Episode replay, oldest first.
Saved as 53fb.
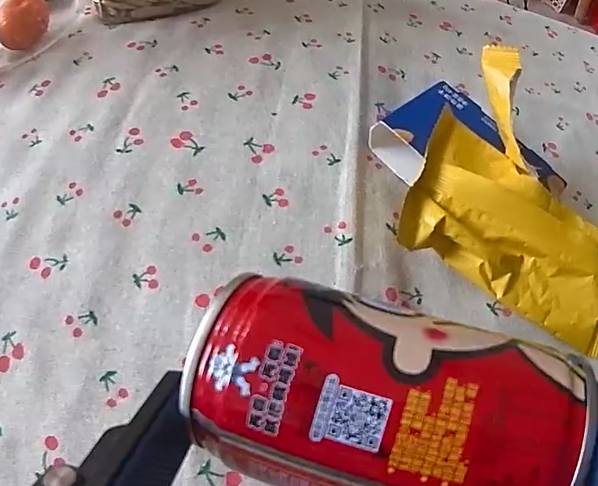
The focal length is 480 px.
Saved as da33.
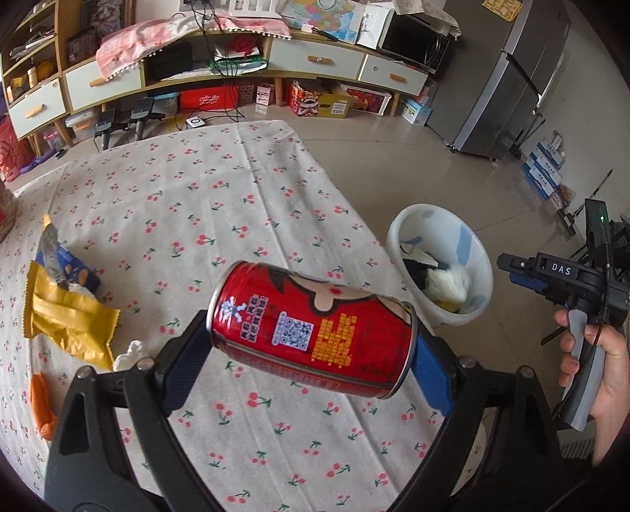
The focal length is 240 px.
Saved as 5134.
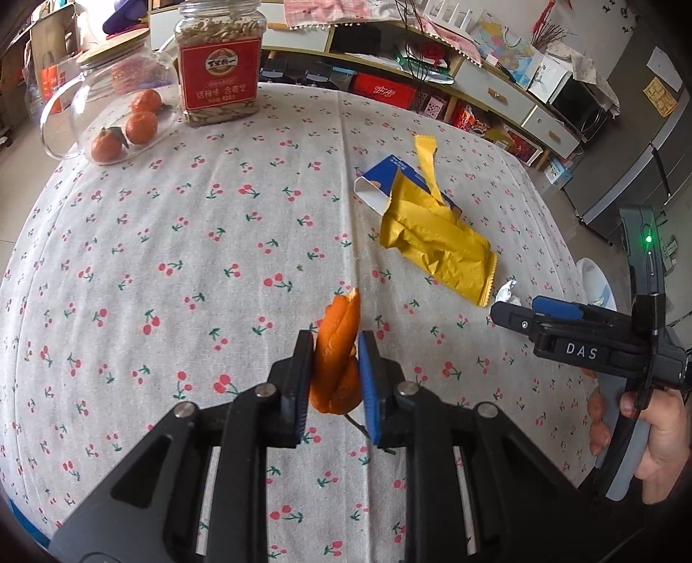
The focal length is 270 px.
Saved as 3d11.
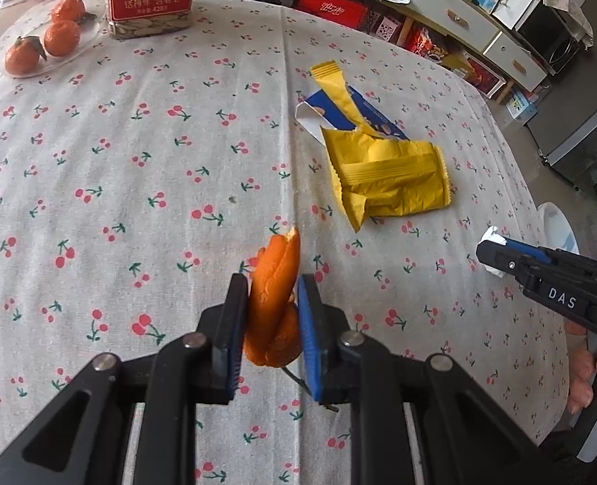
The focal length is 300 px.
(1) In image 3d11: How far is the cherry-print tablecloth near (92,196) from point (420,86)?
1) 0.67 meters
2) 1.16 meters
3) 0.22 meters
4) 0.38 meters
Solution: 4) 0.38 meters
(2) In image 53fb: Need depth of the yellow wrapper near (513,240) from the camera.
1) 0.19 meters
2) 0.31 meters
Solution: 1) 0.19 meters
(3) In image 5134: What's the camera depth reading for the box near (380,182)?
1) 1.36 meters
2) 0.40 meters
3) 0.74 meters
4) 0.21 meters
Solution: 4) 0.21 meters
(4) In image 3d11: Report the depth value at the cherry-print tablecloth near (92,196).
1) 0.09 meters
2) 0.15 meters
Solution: 2) 0.15 meters
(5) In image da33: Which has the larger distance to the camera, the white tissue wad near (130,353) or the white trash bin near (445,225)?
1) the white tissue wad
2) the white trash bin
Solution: 2) the white trash bin
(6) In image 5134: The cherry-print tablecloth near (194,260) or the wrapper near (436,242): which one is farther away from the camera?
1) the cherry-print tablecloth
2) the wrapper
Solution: 2) the wrapper
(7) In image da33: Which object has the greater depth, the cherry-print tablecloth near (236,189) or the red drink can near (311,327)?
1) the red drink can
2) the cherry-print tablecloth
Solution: 2) the cherry-print tablecloth
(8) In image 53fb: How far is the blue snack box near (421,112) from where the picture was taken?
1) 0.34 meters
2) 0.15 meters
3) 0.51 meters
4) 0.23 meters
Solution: 4) 0.23 meters
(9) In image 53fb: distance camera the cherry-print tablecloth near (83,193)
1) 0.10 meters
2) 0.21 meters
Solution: 2) 0.21 meters
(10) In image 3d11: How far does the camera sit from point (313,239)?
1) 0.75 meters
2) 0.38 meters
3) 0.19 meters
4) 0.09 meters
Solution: 3) 0.19 meters
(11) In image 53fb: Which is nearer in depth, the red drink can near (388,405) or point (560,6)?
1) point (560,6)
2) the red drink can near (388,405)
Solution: 2) the red drink can near (388,405)
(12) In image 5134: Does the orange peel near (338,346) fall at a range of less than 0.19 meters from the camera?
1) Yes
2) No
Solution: 1) Yes
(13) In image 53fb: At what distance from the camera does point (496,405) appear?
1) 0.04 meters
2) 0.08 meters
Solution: 2) 0.08 meters
